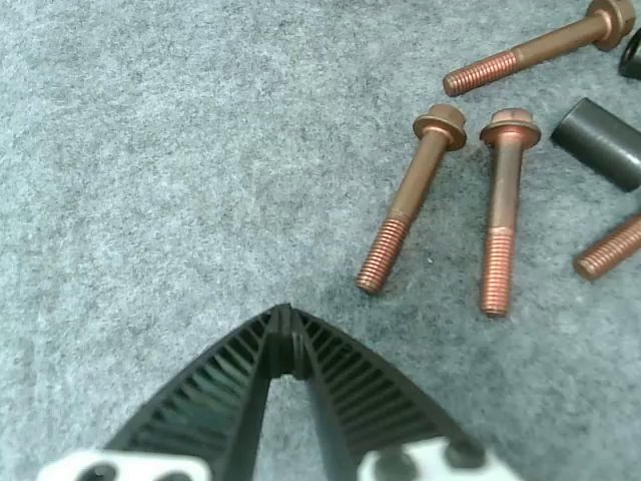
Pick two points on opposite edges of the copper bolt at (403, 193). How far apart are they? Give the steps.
Physical size ≈ 6.8 cm
Endpoints: (361, 267), (453, 108)
Size in the image = √((453 - 361)² + (267 - 108)²) = 184 px
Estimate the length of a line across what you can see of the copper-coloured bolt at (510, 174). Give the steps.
Physical size ≈ 6.1 cm
Endpoints: (510, 108), (510, 276)
Size in the image = 276 - 108 = 168 px
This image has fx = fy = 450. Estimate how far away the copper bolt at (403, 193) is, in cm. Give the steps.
Distance = focal length × physical size / size in the image = 450 × 6.8 / 184 = 16.6 cm
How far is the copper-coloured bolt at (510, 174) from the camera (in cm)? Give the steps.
Distance = focal length × physical size / size in the image = 450 × 6.1 / 168 = 16.3 cm
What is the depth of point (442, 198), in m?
0.172
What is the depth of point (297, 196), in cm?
17.8
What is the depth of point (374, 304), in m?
0.160
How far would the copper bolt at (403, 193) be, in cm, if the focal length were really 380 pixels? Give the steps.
Distance = focal length × physical size / size in the image = 380 × 6.8 / 184 = 14.0 cm
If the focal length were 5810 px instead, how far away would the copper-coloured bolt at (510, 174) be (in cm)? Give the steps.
Distance = focal length × physical size / size in the image = 5810 × 6.1 / 168 = 211.0 cm
